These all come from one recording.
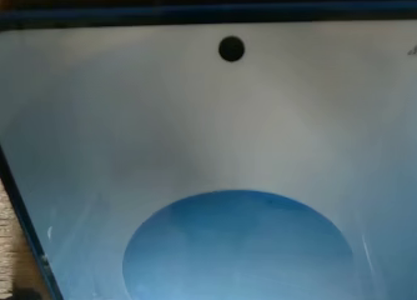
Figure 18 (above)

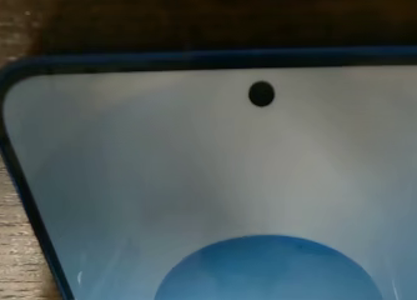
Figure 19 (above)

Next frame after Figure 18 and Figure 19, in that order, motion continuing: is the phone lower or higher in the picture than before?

lower

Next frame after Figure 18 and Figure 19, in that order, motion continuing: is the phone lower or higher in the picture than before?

lower

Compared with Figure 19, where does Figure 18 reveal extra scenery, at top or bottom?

bottom

